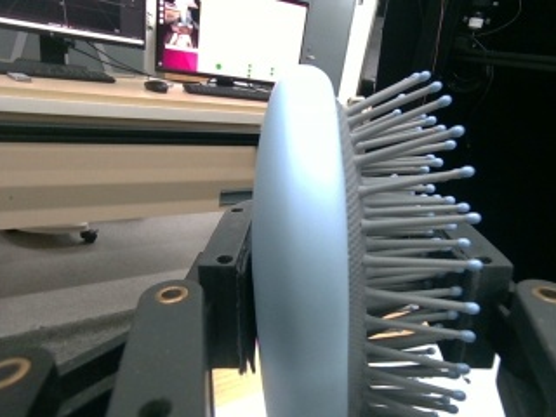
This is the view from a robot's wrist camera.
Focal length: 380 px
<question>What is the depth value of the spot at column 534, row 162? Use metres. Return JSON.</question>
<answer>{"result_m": 1.12}</answer>
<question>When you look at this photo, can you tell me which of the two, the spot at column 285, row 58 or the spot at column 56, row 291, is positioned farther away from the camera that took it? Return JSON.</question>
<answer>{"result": "spot at column 285, row 58"}</answer>
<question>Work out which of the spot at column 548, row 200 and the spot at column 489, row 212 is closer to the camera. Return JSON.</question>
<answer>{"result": "spot at column 548, row 200"}</answer>
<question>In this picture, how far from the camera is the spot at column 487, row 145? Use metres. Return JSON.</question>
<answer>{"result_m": 1.26}</answer>
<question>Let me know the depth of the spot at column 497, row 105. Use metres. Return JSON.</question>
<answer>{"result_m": 1.21}</answer>
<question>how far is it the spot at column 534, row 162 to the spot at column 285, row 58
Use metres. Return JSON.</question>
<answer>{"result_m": 1.05}</answer>
